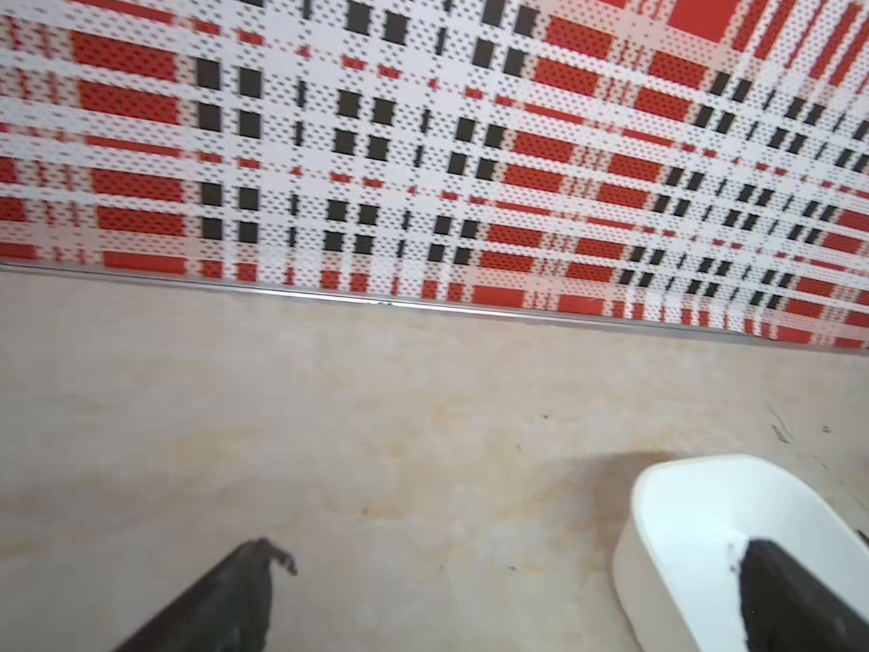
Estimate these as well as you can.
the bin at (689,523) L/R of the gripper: Right
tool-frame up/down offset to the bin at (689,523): Down by 0.217 m
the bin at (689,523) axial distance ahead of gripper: 0.185 m
